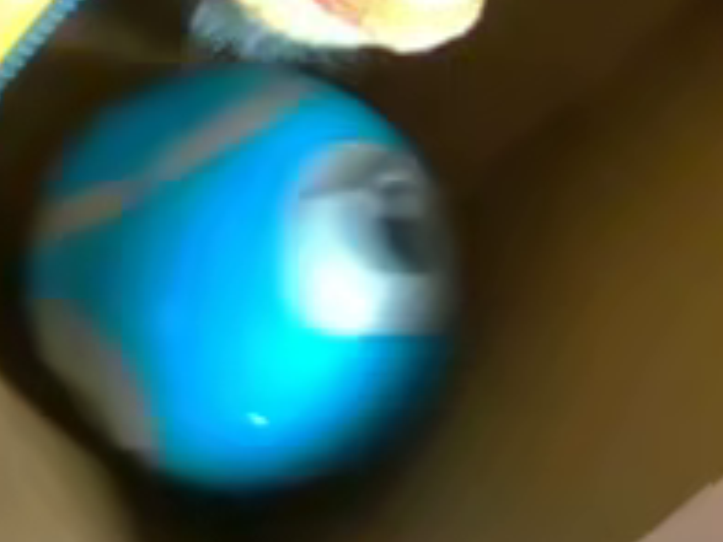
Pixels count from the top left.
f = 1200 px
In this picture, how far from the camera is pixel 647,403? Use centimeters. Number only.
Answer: 14.9
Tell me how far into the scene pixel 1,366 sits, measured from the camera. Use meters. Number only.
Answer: 0.175
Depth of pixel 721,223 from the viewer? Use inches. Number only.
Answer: 6.4
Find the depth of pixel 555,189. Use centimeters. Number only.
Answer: 19.8
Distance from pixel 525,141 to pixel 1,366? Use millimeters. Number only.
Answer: 95
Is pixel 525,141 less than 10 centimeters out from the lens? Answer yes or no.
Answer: no
